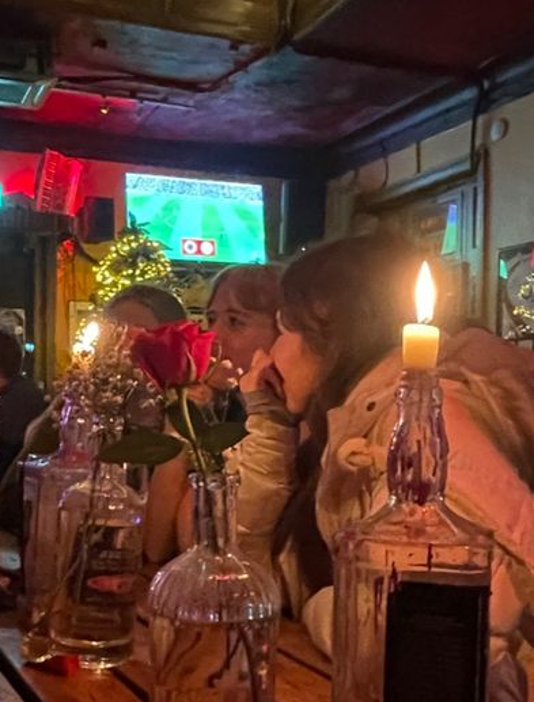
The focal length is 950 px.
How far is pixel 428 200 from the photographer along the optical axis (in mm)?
1783

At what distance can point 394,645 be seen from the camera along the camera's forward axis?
0.61 metres

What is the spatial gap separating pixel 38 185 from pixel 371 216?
0.49 metres

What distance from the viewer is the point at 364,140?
4.74 ft

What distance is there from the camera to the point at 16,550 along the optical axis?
4.66 ft

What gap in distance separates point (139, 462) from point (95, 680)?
0.29m

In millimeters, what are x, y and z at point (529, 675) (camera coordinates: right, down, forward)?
(253, 315, 915)

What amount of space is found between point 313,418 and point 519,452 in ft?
1.04

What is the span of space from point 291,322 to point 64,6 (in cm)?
91

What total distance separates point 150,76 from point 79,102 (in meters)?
0.15

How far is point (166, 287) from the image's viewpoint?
1061 mm

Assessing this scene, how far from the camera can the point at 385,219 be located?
1424 mm

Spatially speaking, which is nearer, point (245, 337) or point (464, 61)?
point (245, 337)

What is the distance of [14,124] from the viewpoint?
43.9 inches

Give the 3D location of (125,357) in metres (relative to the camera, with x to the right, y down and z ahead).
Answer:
(-0.14, 0.01, 0.94)

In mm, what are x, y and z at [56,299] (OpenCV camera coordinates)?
(-229, -56, 1023)

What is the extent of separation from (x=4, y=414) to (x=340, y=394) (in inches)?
19.3

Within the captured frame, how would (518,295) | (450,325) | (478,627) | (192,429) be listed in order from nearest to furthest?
(478,627)
(192,429)
(450,325)
(518,295)

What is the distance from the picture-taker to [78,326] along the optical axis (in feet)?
3.32

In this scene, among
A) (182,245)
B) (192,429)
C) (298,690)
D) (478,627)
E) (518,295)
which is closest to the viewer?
(478,627)

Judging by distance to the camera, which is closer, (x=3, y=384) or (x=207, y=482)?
(x=207, y=482)

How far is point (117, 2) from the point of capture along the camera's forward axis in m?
1.72

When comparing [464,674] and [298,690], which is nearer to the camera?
[464,674]
